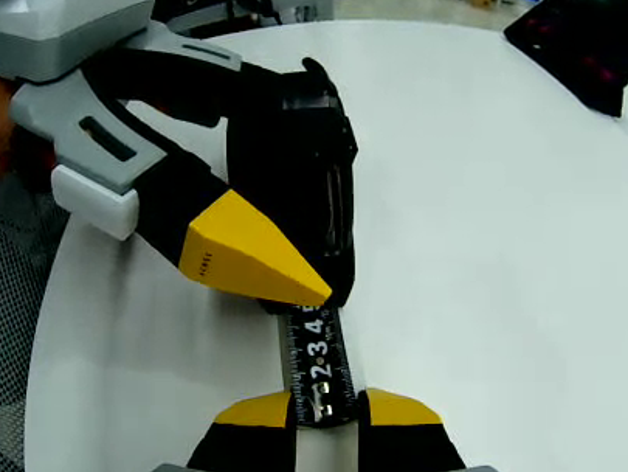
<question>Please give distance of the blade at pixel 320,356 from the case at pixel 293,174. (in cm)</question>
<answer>Roughly 7.4 cm.</answer>
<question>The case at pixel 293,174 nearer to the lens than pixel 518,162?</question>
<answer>Yes.</answer>
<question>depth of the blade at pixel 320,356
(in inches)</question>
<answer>Approximately 5.1 in.</answer>
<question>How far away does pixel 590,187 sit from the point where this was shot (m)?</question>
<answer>0.190 m from the camera.</answer>
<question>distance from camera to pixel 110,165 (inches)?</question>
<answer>About 3.7 in.</answer>
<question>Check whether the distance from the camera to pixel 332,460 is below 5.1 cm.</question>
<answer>No.</answer>
